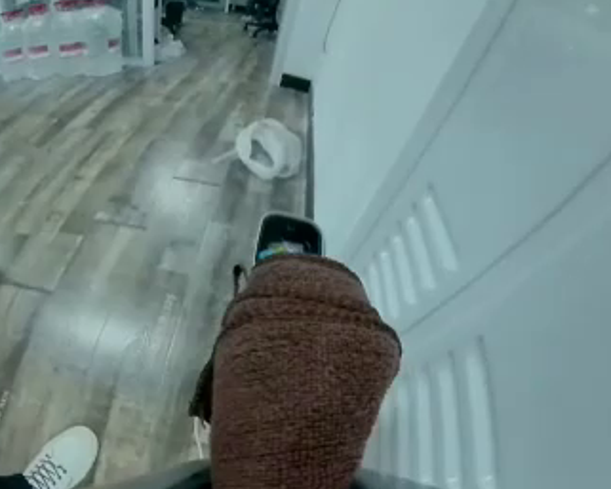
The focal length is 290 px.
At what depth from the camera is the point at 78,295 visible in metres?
0.663

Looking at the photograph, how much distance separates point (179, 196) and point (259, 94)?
119.2cm

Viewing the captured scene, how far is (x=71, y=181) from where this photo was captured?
939 millimetres

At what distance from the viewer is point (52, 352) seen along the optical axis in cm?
53.6

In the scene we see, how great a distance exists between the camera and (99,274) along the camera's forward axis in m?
0.729

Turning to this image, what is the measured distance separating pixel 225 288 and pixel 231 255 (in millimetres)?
129

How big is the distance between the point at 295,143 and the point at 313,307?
54.14 inches

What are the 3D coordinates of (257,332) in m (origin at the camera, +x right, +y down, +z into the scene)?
(-0.013, 0.024, 0.075)

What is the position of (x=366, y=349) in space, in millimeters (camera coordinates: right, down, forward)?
(18, 29, 79)

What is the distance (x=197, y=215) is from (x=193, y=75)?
147.4 cm

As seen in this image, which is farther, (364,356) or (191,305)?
(191,305)

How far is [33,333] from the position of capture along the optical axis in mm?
545

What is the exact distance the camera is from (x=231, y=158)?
4.210 feet

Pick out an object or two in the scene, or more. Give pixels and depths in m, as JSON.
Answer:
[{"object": "cloth", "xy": [292, 398], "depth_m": 0.064}]

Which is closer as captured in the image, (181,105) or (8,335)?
(8,335)

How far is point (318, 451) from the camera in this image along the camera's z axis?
0.059m

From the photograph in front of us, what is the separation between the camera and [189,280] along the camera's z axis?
2.669 ft

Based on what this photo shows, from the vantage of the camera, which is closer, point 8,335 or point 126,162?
point 8,335
